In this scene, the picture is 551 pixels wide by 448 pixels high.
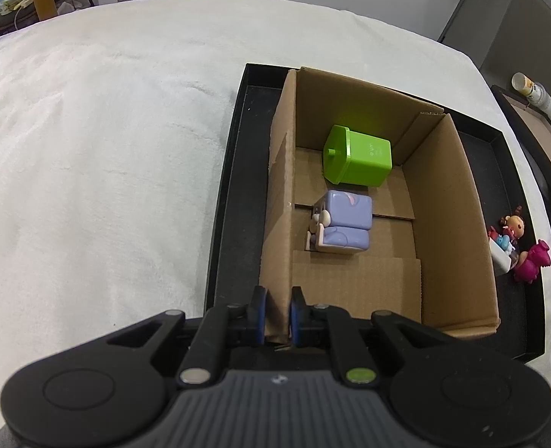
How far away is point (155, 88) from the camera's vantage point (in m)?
0.319

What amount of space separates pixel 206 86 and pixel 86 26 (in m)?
0.416

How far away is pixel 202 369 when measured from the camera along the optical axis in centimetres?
6.1

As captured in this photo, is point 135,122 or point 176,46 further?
point 176,46

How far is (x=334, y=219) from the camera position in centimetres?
21.1

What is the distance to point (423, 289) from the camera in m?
0.235

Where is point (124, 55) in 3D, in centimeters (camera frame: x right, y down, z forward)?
(-24.6, -27.4, 35.4)

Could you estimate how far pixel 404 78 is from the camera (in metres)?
0.413

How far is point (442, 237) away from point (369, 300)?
8.5cm

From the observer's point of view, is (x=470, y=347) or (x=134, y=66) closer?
(x=470, y=347)

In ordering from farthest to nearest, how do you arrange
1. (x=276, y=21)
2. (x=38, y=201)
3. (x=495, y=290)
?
(x=276, y=21)
(x=38, y=201)
(x=495, y=290)

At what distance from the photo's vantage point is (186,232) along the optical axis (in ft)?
0.795

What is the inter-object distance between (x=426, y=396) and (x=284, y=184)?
13.3cm

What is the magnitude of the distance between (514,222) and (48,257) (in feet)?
1.814

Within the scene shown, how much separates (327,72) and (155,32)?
38.3cm

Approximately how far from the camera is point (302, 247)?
24.3cm

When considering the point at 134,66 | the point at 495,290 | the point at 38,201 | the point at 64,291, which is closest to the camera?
the point at 495,290

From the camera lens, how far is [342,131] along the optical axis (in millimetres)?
236

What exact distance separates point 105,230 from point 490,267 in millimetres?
324

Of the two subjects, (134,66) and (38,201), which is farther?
(134,66)

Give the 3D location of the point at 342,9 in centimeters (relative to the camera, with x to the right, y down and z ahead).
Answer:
(37.3, -122.3, 124.2)

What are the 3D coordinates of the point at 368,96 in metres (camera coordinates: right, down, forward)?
(0.079, -0.110, 0.217)

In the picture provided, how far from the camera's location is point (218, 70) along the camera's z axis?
1.134ft
